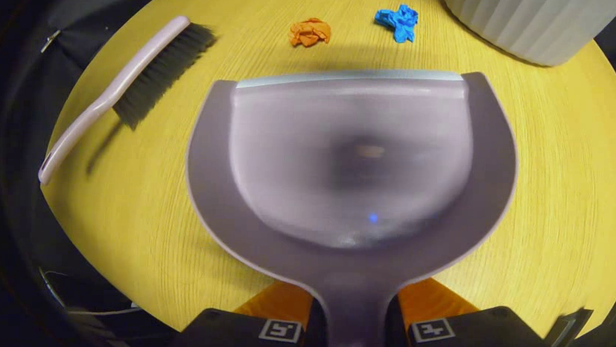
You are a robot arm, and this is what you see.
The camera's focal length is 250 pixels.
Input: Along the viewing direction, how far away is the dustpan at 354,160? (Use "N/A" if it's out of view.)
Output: 15.4 cm.
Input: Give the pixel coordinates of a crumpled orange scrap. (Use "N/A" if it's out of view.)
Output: 310,31
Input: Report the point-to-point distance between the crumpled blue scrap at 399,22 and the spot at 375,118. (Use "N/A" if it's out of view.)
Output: 11.8 cm.
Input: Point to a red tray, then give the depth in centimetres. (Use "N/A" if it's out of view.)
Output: N/A
